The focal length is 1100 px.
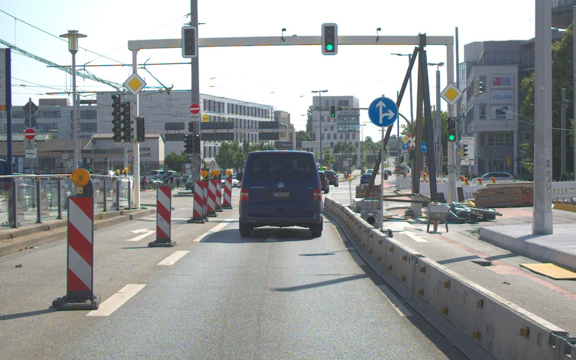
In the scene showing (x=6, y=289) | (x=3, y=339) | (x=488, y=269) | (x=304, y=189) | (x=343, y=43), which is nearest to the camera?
(x=3, y=339)

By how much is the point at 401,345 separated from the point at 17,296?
17.5 feet

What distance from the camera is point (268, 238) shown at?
24.1 m

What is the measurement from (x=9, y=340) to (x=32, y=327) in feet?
2.72

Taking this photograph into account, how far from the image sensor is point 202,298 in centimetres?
1281

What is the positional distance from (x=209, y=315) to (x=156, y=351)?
223 centimetres

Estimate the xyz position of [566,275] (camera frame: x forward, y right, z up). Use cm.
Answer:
(1640, 415, -142)

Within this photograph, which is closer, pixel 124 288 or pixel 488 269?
pixel 124 288

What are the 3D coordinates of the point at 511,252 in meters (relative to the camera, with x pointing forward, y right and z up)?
(21.48, 4.36, -1.40)

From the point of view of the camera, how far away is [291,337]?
987 centimetres

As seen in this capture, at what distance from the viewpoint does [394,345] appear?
946 centimetres

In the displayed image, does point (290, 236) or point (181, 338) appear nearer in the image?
point (181, 338)

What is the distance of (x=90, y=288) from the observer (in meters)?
11.9

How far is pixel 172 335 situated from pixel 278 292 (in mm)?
3553

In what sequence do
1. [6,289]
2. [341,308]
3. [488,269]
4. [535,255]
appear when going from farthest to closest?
1. [535,255]
2. [488,269]
3. [6,289]
4. [341,308]

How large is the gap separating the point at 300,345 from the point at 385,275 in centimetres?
630

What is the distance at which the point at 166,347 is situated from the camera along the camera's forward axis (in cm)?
935

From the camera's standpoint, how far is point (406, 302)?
12.5m

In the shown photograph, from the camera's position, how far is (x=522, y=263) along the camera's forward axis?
61.5 feet

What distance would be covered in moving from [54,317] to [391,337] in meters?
3.66

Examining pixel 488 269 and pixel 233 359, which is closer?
pixel 233 359

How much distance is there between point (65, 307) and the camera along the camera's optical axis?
11.7 m

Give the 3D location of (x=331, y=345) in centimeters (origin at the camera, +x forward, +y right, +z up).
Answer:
(940, 37, -140)
